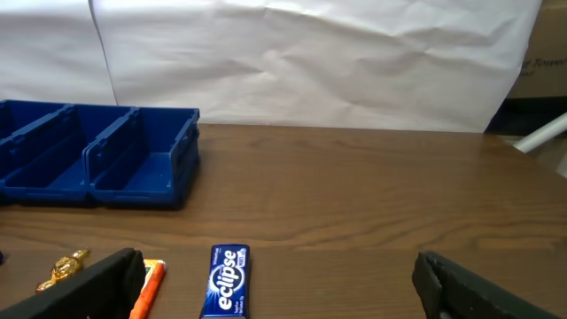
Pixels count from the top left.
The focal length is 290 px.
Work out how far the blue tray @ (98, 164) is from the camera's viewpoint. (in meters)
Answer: 0.349
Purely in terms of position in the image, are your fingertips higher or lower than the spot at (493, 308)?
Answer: higher
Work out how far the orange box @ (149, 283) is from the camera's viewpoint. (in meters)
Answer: 0.090
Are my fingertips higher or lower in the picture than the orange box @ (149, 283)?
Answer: higher
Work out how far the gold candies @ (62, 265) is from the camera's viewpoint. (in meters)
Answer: 0.275
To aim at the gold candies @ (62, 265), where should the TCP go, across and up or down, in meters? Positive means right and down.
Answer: -0.212, 0.143
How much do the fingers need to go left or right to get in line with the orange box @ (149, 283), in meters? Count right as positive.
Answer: -0.041
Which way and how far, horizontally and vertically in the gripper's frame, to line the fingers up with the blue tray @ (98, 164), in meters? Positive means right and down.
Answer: -0.226, 0.094
